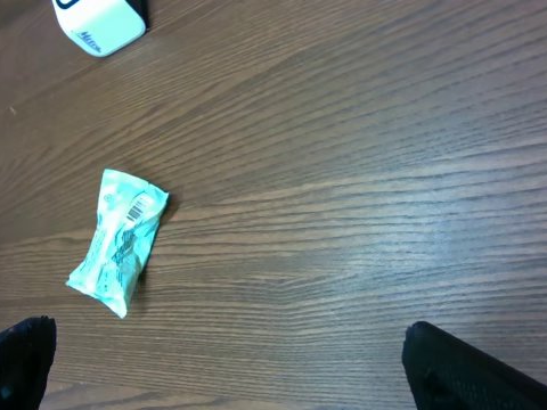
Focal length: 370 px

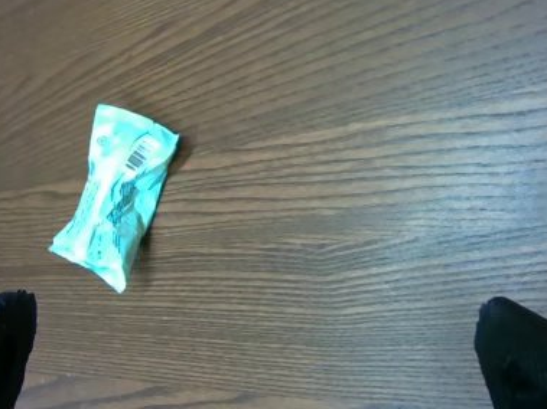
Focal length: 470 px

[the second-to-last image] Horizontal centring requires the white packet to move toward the right.
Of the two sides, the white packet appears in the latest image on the left.
